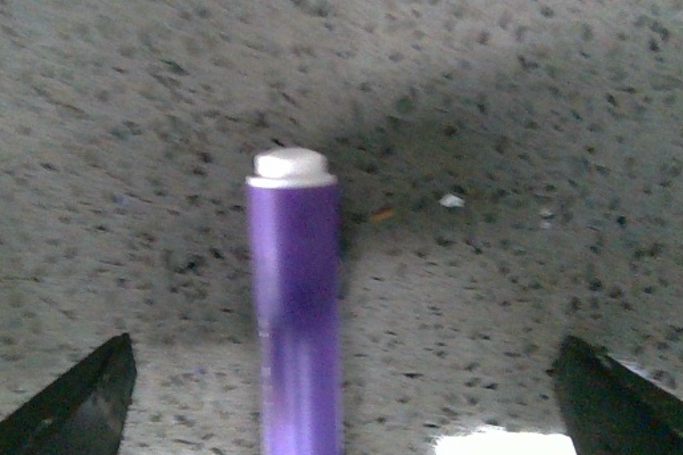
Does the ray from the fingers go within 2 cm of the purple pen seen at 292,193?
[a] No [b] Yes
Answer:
[a]
